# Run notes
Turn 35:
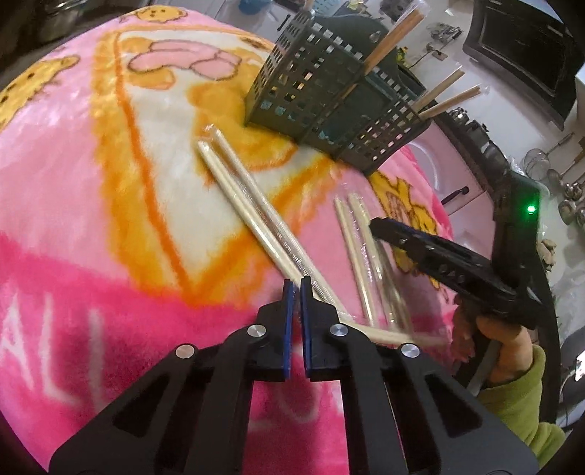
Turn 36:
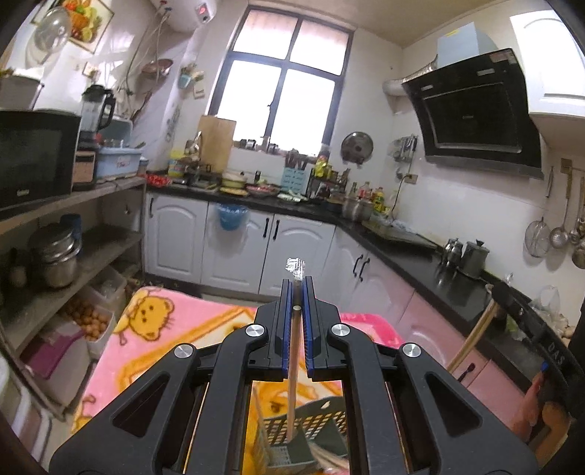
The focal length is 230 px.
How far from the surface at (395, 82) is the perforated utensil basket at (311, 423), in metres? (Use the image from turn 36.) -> I get 2.273 metres.
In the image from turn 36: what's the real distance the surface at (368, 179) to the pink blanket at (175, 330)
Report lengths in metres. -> The distance is about 1.918 metres.
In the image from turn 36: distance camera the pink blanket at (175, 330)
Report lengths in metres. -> 0.462 metres.
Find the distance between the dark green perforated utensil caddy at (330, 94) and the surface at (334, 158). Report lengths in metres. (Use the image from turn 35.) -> 0.082 metres or so.
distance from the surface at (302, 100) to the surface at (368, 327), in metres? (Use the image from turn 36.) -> approx 1.906 metres
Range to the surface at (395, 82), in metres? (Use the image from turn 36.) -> I'd estimate 1.531 metres.
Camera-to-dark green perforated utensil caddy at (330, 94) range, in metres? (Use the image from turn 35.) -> The dark green perforated utensil caddy at (330, 94) sits about 0.172 metres away.
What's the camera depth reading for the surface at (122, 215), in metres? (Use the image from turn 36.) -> It's roughly 1.186 metres from the lens.
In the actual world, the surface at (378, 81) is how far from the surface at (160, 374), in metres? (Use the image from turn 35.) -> I get 0.283 metres.
